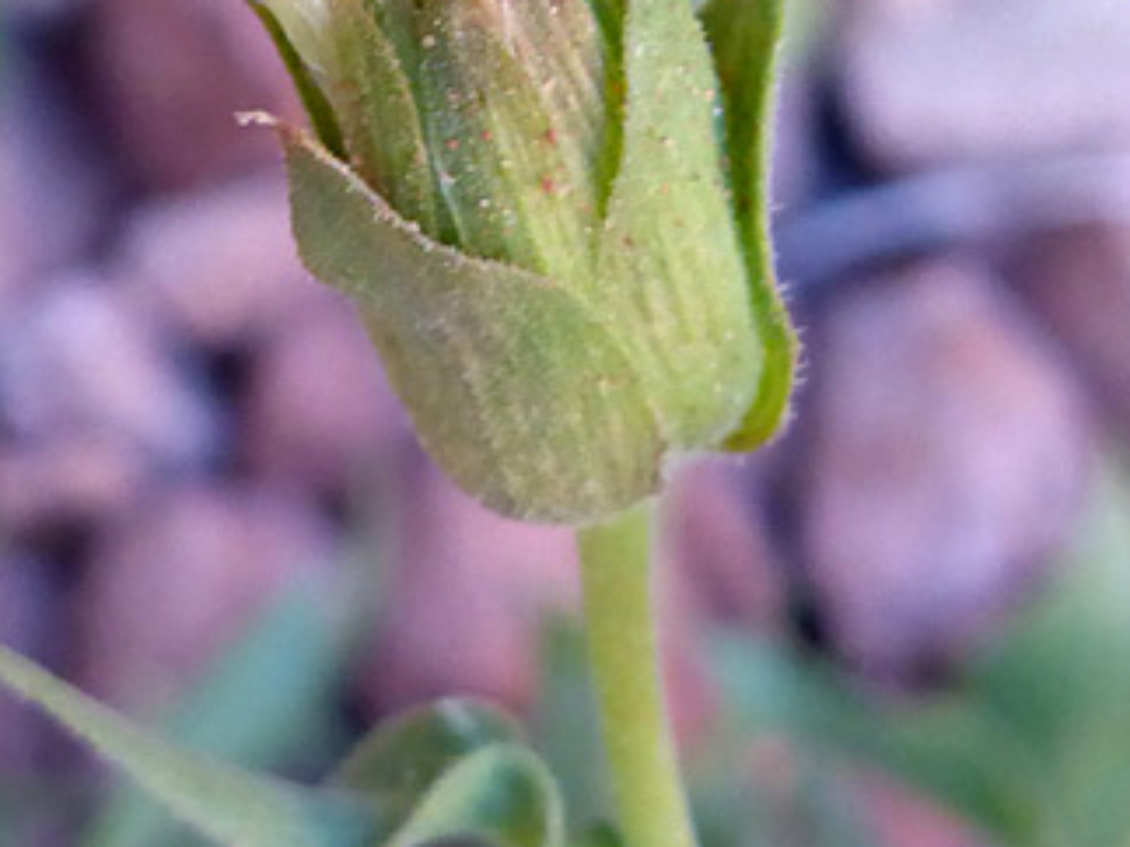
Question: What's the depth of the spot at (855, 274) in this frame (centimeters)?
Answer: Roughly 13 centimeters.

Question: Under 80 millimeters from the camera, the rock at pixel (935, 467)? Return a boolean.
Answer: False

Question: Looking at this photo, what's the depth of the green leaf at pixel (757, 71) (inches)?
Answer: The camera is 2 inches from the green leaf at pixel (757, 71).

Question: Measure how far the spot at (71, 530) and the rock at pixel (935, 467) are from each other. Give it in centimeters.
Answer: About 4 centimeters.

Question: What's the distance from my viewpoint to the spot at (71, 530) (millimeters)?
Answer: Close to 124 millimeters.

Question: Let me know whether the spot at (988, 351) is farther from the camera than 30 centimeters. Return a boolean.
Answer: False

